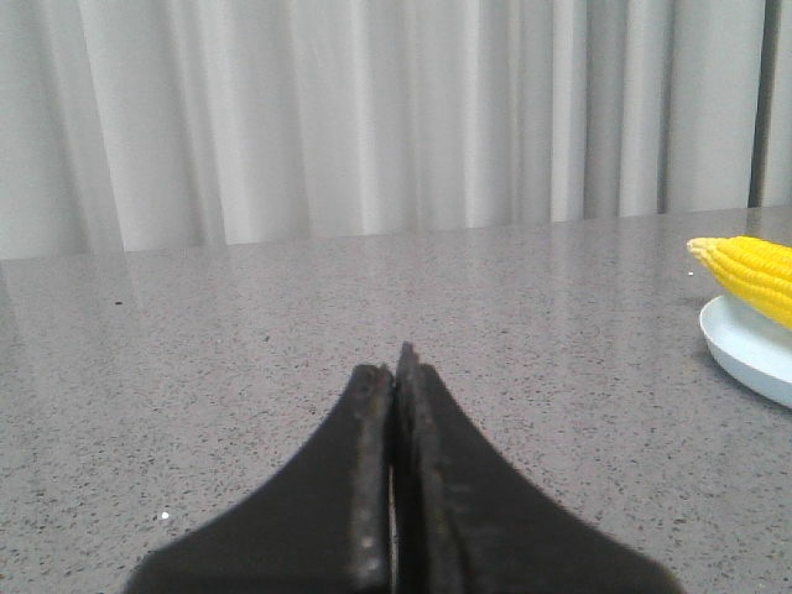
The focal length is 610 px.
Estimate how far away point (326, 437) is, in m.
0.09
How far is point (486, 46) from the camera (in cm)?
70.5
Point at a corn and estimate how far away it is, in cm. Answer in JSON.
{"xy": [751, 266], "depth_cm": 38.5}
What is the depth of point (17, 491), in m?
0.29
